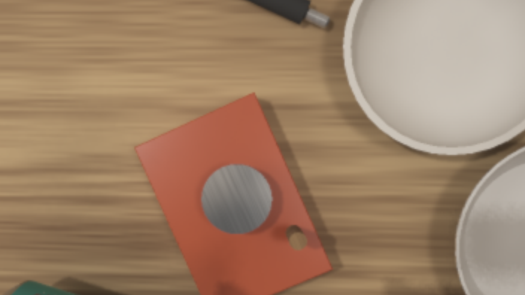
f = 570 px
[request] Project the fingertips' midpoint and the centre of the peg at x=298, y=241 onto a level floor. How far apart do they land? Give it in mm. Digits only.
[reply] 38
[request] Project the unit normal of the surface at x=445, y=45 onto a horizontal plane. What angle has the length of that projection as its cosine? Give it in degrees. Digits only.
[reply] 90
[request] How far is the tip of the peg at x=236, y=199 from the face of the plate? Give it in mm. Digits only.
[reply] 14
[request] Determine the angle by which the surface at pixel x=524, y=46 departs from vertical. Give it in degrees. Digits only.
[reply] 44
